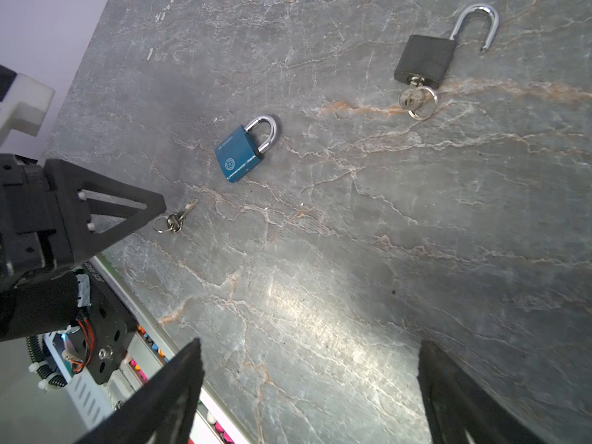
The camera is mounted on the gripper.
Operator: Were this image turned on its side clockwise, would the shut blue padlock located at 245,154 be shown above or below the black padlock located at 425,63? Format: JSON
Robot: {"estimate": "above"}
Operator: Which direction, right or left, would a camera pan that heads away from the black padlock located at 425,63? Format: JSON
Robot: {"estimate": "left"}
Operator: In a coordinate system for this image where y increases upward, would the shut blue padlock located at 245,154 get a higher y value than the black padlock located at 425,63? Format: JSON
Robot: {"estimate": "no"}
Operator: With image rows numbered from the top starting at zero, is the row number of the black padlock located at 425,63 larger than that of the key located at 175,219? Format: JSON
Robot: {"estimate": "no"}
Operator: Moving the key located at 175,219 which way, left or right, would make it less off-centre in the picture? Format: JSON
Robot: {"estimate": "right"}
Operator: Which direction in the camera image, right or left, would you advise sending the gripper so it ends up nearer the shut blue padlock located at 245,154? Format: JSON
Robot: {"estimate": "left"}
